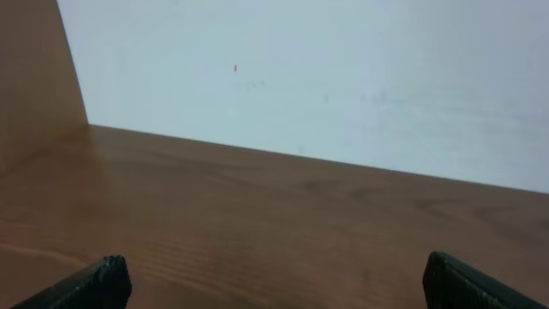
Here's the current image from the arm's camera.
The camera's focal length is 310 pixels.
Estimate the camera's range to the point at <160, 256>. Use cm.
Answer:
40.2 centimeters.
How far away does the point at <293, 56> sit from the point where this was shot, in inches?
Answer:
22.3 inches.
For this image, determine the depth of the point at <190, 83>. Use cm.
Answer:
62.9 centimeters.
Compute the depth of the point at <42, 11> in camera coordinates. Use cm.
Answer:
56.7 centimeters.
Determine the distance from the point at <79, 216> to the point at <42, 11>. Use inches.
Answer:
15.7 inches.
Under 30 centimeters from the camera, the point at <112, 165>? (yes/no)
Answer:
No.
